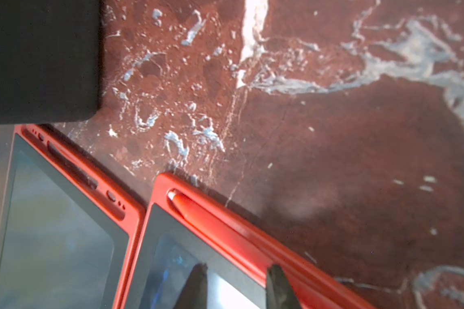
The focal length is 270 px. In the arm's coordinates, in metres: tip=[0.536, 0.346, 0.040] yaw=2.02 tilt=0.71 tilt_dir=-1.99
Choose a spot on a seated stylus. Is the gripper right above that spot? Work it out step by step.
Seated stylus: at (218, 220)
Going straight down, the gripper lands at: (252, 263)
Error right in the image ≈ -0.016 m
Error up in the image ≈ 0.012 m
Image right, in the arm's axes = (cos(yaw), sin(yaw)) = (cos(2.02), sin(2.02)) = (-0.434, 0.901)
Image up, in the arm's axes = (-sin(yaw), cos(yaw)) = (-0.901, -0.434)
Move = error right × image right + error up × image up = -0.016 × (-0.434, 0.901) + 0.012 × (-0.901, -0.434) = (-0.004, -0.020) m
Goal = tip + move = (0.536, 0.346) + (-0.004, -0.020) = (0.532, 0.326) m
Length of the move = √((-0.004)² + (-0.020)²) = 0.02040 m
Lined up (within 0.02 m)? 0.02040 ≥ 0.02, so no
